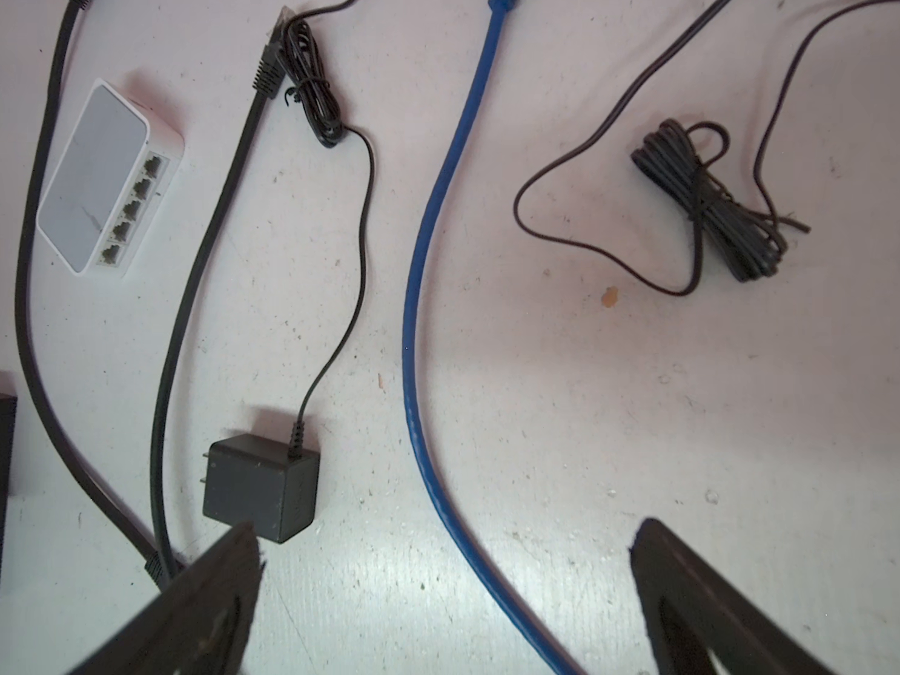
[request] My fingers vs the power adapter at [259, 479]: how far apart, left to right (centimetres)? A rough figure will do. Return JSON. Use signs: + is left.
[reply] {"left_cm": 8}
[request] How far ahead, along the approach direction, is the power adapter at [259, 479] from the gripper fingers (centimetres)? A rough figure will do. Return JSON.
[reply] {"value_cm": 8}
